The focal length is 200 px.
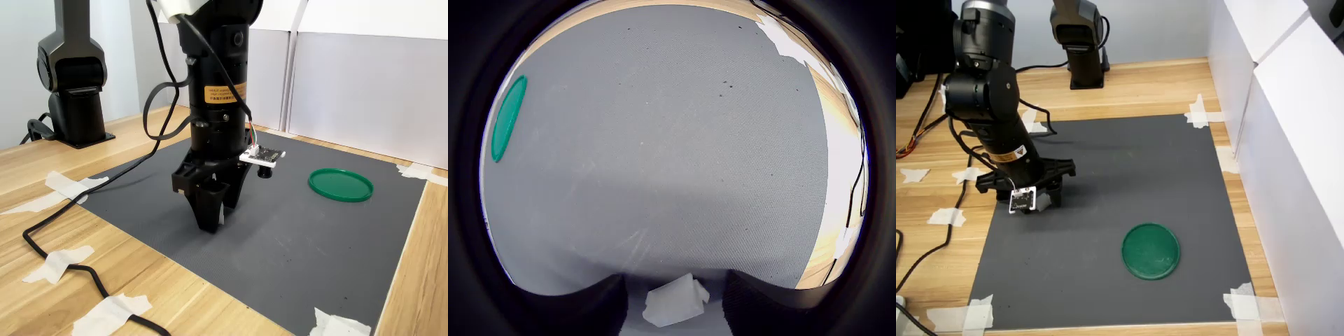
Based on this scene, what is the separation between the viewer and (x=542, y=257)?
0.264ft

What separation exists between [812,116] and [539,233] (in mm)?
175

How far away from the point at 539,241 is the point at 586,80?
0.098m

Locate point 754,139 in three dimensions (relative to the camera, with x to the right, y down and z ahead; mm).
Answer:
(35, -15, 78)

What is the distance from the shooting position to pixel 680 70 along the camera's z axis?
0.080 metres

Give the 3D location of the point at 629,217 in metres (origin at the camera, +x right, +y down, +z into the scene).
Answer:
(-0.018, 0.018, 0.079)

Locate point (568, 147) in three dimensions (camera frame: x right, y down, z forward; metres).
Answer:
(-0.050, -0.013, 0.081)

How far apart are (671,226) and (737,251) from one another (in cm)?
3.2

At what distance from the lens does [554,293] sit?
8.0cm

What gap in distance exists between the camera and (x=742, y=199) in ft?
0.256

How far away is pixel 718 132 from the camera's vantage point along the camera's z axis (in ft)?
0.259

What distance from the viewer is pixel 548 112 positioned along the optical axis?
8.2 centimetres

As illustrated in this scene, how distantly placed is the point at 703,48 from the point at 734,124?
4.6 centimetres

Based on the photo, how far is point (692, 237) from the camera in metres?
0.078

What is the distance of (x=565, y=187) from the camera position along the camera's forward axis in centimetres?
8.1

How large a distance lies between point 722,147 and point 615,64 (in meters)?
0.067

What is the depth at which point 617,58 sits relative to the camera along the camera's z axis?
8.2 centimetres
